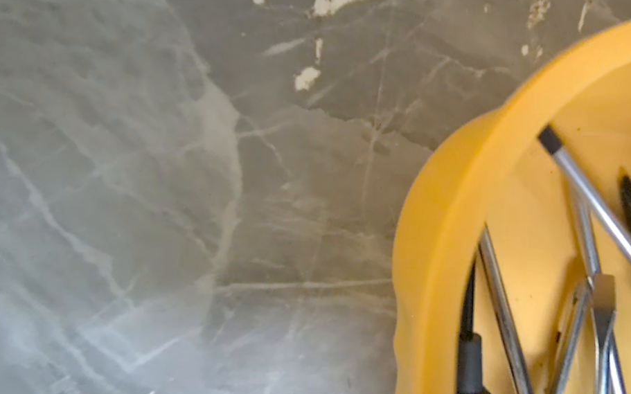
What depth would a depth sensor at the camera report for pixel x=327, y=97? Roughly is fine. 13 centimeters.
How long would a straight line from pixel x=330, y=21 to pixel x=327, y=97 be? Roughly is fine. 2 centimeters.
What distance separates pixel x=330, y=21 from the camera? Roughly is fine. 13 centimeters.
